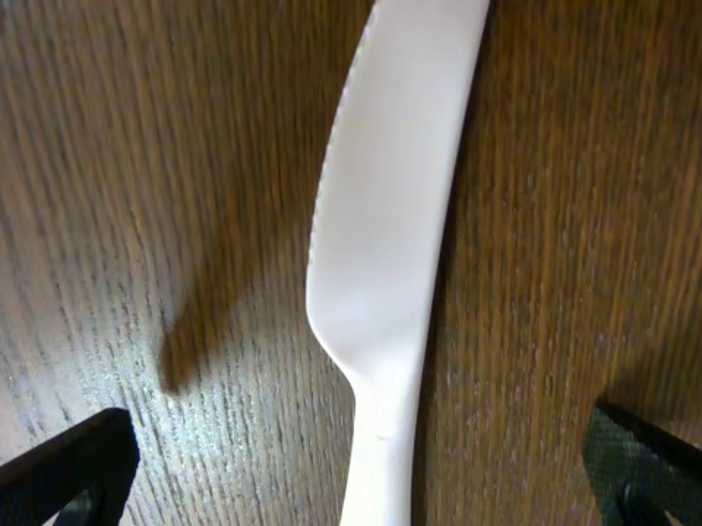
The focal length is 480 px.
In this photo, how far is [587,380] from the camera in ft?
0.30

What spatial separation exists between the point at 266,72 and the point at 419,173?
0.03 meters

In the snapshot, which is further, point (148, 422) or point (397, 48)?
point (148, 422)

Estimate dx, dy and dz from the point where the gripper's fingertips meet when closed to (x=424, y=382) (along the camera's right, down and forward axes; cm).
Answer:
(1.3, -1.0, 0.0)

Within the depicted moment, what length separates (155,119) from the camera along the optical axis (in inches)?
3.12

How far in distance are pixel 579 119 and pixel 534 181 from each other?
0.01 meters

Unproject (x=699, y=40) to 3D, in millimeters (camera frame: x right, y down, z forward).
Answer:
(50, -32, 66)

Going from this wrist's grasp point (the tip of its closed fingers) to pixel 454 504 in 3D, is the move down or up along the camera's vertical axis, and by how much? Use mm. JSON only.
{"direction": "down", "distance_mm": 22}

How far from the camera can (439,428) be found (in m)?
0.10

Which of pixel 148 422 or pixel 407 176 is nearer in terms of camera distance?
pixel 407 176

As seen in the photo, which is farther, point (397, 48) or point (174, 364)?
point (174, 364)

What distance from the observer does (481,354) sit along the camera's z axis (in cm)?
9.1

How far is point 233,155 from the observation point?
8.1 centimetres

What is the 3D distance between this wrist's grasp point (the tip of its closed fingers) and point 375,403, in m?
0.006

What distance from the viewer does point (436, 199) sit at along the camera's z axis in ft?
0.25

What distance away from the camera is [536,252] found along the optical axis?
81mm

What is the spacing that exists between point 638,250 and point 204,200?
7.6 centimetres

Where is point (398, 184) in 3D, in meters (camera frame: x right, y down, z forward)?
(0.008, -0.013, 0.077)

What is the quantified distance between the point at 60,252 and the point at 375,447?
0.07m

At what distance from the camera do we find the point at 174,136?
8.0cm

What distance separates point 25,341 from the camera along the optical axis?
10.3 centimetres

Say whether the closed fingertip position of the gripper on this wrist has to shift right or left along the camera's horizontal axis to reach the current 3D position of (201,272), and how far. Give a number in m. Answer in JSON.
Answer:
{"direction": "left", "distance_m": 0.030}

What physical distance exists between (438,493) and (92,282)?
0.286 feet

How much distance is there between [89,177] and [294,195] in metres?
0.04

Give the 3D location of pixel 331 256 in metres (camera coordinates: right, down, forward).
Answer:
(-0.003, -0.001, 0.084)
